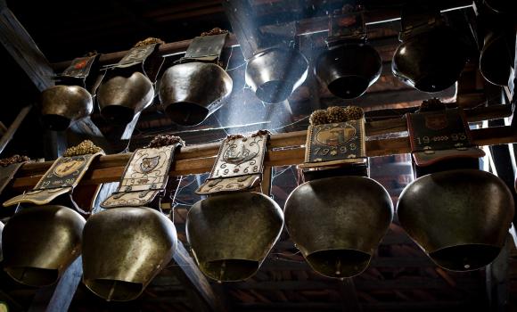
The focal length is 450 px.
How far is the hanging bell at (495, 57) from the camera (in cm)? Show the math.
Edges: (500, 29), (493, 85)
Real size: about 24.0 cm
Size in the image = sqrt((500 - 493)^2 + (85 - 29)^2) = 56 px
Distance from the camera = focal length * real size / size in the image = 450 * 24.0 / 56 = 192.9 cm
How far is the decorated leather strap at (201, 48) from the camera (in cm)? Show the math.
Edges: (180, 60), (227, 33)
Real size: about 29.6 cm
Size in the image = sqrt((227 - 180)^2 + (60 - 33)^2) = 54 px
Distance from the camera = focal length * real size / size in the image = 450 * 29.6 / 54 = 246.7 cm
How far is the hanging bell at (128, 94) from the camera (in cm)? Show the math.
Edges: (96, 96), (154, 96)
Real size: about 31.4 cm
Size in the image = 154 - 96 = 58 px
Distance from the camera = focal length * real size / size in the image = 450 * 31.4 / 58 = 243.6 cm
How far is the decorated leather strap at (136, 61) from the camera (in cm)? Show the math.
Edges: (111, 67), (160, 67)
Real size: about 29.1 cm
Size in the image = 160 - 111 = 49 px
Distance from the camera = focal length * real size / size in the image = 450 * 29.1 / 49 = 267.2 cm
